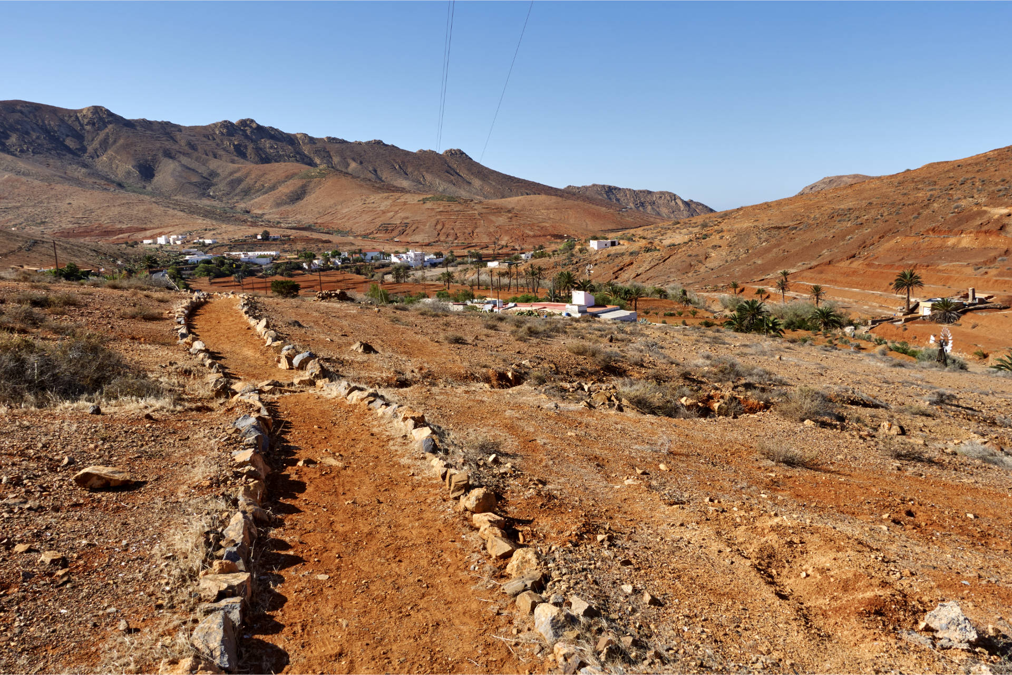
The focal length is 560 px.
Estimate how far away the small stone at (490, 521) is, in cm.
530.5
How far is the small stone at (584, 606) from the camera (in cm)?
400.4
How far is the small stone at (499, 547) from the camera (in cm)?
479.7
